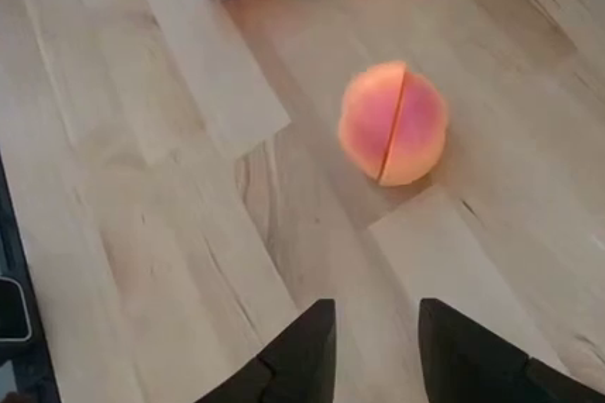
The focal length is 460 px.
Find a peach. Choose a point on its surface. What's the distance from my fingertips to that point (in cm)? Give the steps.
Where the fingertips would meet: pixel (387, 317), depth ≈ 10.9 cm
Peach: pixel (392, 124), depth ≈ 19.3 cm
Forward = object depth - fingertip depth = 19.3 - 10.9 = 8.4 cm
Right of the fingertips ≈ 1.1 cm
Down from the fingertips ≈ -6.7 cm
Distance = √(forward² + right² + down²) = √(8.4² + 1.1² + (-6.7)²) = 10.8 cm
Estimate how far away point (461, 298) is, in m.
0.209
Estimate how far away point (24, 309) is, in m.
0.265
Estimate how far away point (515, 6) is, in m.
0.238
